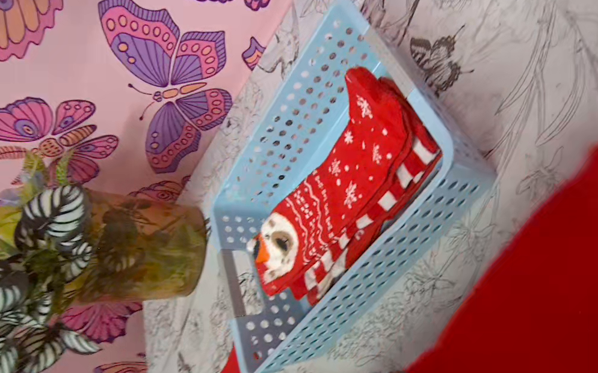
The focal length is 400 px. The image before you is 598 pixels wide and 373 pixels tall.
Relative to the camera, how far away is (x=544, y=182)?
26.9cm

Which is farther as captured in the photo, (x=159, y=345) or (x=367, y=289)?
(x=159, y=345)

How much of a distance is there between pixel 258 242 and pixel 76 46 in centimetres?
40.2

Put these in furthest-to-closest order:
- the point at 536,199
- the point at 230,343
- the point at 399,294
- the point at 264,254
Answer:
the point at 230,343
the point at 264,254
the point at 399,294
the point at 536,199

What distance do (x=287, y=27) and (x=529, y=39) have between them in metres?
0.393

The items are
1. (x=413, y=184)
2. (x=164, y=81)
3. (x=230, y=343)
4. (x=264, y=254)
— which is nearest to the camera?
(x=413, y=184)

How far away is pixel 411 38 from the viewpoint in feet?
1.313

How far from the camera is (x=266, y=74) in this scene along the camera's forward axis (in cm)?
64.3

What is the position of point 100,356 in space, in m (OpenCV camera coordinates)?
(-0.374, 0.311, 0.921)

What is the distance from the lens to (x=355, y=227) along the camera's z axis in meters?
0.373

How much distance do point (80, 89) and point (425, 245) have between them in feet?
1.911

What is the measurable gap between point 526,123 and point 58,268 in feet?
1.818

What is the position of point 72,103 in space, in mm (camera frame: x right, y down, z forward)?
(-332, -121, 703)

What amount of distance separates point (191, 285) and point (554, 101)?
619 mm

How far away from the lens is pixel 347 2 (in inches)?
13.96

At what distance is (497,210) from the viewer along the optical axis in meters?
0.299

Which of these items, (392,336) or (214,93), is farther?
(214,93)

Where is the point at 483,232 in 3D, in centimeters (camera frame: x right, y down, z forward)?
(15.0, 3.5, 30.7)

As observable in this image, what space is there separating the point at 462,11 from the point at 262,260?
30.6cm

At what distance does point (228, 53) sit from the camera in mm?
695

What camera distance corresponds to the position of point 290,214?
0.428 m

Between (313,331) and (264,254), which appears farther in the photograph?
(264,254)

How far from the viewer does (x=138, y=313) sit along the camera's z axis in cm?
101.4
